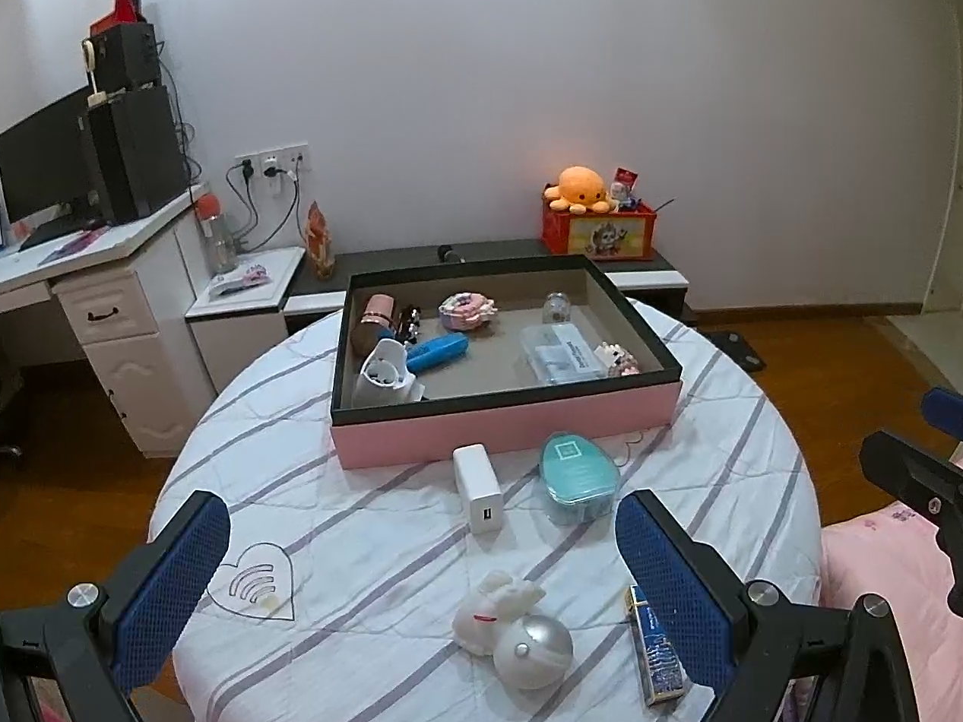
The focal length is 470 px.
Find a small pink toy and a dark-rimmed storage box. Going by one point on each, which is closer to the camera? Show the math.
Small pink toy: at (465, 309), depth ≈ 48.9 cm
Dark-rimmed storage box: at (486, 398), depth ≈ 33.7 cm
Comparison: 33.7 < 48.9
Closer: dark-rimmed storage box
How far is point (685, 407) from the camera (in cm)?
37.6
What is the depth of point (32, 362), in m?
1.82
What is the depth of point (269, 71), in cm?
118.7
